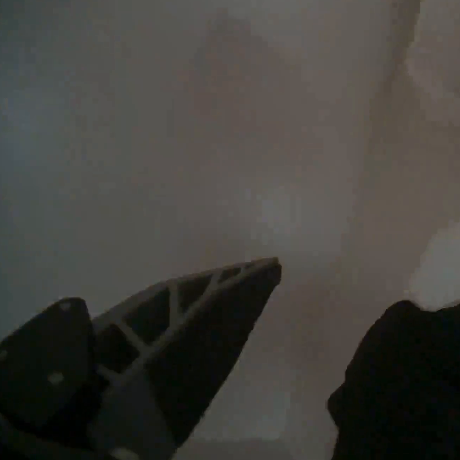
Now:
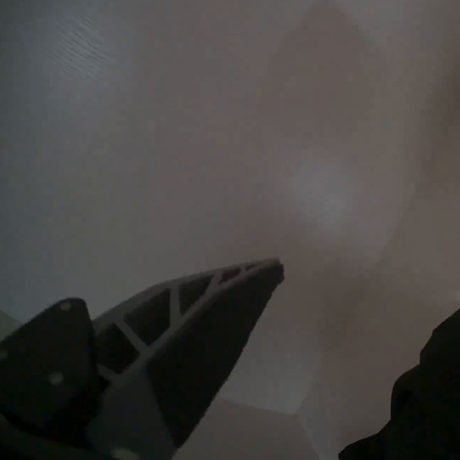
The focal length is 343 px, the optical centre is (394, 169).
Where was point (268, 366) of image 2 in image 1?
[238, 396]
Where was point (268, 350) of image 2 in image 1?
[234, 381]
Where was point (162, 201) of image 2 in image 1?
[90, 254]
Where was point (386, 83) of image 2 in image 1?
[301, 88]
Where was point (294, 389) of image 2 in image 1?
[271, 412]
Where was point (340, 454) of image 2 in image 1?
out of view
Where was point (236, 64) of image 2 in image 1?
[137, 99]
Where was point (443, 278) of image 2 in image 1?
[391, 273]
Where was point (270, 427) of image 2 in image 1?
[253, 455]
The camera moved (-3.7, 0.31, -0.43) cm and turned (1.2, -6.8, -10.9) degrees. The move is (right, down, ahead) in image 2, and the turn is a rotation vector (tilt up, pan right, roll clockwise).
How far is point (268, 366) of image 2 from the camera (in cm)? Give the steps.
Match in image 1: (238, 396)
Lens distortion: too large to triangulate
Estimated depth ~ 39.7 cm
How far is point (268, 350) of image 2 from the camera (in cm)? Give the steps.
Match in image 1: (234, 381)
Lens distortion: too large to triangulate
Estimated depth ~ 39.7 cm
